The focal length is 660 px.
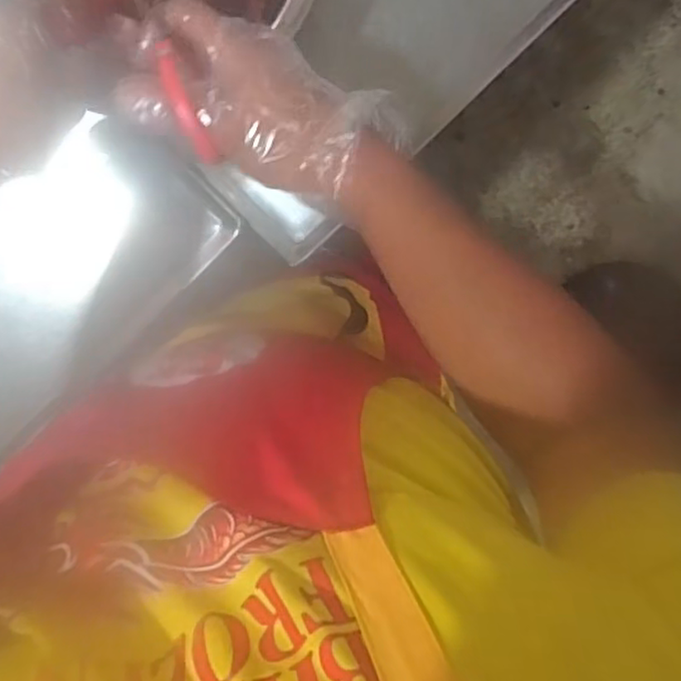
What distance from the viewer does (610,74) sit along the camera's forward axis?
1.34 meters

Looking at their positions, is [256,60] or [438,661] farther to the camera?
[256,60]

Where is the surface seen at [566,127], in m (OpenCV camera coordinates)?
(0.506, -0.481, 1.379)

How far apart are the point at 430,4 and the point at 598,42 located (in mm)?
936

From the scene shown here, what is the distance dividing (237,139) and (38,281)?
33.0 centimetres

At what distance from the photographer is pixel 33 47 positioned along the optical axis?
0.38 metres

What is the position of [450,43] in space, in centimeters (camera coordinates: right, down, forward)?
(10.8, -29.0, 59.3)

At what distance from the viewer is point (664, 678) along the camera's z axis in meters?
0.25

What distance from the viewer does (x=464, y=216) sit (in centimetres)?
140.4

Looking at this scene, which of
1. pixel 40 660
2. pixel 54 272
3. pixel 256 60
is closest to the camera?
pixel 40 660

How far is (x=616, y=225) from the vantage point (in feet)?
4.76

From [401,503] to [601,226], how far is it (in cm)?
130.6

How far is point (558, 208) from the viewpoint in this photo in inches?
55.35

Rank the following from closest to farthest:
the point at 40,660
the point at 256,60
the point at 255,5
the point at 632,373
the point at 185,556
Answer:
the point at 40,660
the point at 185,556
the point at 256,60
the point at 255,5
the point at 632,373

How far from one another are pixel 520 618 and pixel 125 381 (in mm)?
278

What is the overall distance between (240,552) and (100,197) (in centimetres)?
40.9

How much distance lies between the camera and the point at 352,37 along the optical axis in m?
0.59

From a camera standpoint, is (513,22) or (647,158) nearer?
(513,22)

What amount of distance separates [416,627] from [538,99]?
133.4cm

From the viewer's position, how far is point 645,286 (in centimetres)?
165.1

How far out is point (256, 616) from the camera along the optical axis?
28.4cm

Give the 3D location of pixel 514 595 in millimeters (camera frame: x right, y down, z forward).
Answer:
(69, 96, 271)

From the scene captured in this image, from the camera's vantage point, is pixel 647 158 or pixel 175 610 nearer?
pixel 175 610
